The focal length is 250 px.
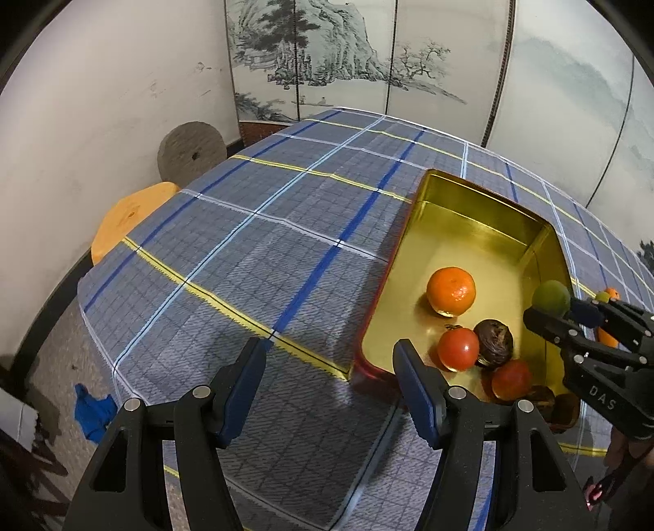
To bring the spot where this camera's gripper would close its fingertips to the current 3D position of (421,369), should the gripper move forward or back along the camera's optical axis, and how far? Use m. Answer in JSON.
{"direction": "back", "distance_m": 0.045}

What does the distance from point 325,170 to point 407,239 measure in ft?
0.531

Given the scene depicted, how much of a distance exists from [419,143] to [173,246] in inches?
17.61

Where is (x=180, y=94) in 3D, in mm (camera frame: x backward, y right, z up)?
(-979, -845, 1048)

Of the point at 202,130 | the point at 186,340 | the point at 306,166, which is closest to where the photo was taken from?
the point at 186,340

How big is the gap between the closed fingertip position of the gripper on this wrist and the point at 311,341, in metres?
0.051

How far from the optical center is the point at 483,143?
678 mm

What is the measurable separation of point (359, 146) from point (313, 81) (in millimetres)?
976

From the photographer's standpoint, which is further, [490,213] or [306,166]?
[306,166]

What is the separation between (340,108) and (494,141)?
1.846 feet

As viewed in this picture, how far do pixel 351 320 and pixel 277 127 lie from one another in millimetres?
1491

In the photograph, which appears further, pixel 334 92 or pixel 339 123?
pixel 334 92

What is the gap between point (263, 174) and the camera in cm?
32.2

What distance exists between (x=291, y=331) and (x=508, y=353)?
16.7 cm

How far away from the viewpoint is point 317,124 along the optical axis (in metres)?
0.456

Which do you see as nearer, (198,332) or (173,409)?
(173,409)

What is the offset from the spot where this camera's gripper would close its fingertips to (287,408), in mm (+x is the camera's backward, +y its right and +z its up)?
(-17, -26, -53)

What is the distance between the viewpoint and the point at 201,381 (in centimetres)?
15.5

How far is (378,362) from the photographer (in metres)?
0.167

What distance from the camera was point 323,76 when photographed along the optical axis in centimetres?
94.8

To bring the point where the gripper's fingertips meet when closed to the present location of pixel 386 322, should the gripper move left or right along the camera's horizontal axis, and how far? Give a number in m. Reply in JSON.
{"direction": "right", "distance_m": 0.046}

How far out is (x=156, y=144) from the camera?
102.4cm

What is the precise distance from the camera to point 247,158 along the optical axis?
35.5cm

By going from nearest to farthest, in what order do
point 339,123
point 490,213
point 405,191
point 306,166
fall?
point 490,213
point 405,191
point 306,166
point 339,123

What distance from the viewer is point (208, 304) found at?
0.194 m

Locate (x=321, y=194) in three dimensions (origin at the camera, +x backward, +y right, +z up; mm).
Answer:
(-289, -6, 98)

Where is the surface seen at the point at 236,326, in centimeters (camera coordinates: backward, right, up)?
(-18.5, -7.1, -3.9)
